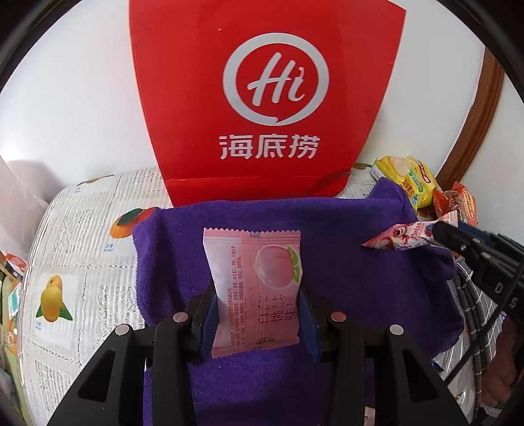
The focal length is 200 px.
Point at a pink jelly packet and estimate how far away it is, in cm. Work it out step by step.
Pixel: (255, 268)
Endpoints: (216, 292), (298, 288)
Span in the image = sqrt((298 - 216)**2 + (292 - 288)**2) = 82 px
Physical span ~ 4.2 cm
Depth = focal length * physical span / span in the image = 200 * 4.2 / 82 = 10.2 cm
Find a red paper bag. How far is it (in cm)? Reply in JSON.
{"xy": [261, 98], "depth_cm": 13.7}
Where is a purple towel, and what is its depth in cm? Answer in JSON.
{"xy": [381, 289], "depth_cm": 19.1}
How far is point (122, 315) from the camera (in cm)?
15.5
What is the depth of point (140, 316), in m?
0.158
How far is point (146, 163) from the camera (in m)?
0.283
